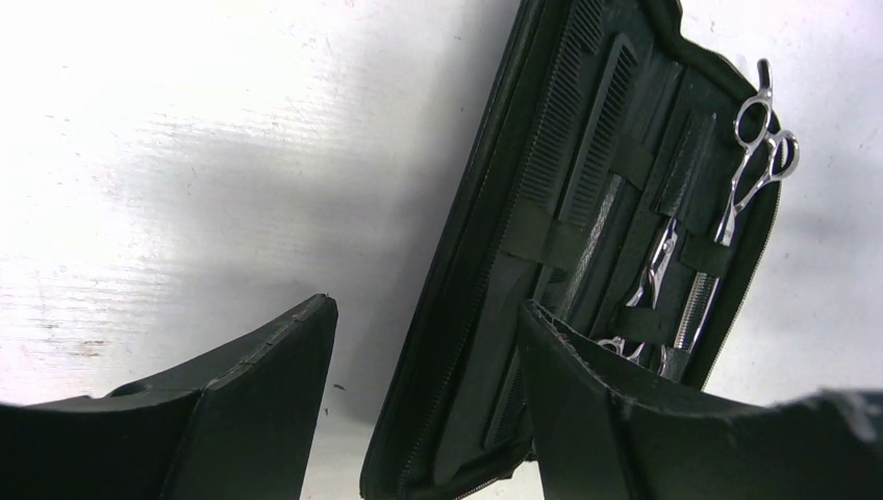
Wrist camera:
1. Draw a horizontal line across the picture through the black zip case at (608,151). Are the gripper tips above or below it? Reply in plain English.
The gripper tips appear below the black zip case at (608,151) in the picture.
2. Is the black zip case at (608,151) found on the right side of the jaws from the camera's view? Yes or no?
yes
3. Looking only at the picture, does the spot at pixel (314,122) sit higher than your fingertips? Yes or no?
Yes.
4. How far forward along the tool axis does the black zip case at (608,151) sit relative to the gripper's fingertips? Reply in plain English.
Along the tool axis, the black zip case at (608,151) sits beyond the tool tip by 8.2 cm.
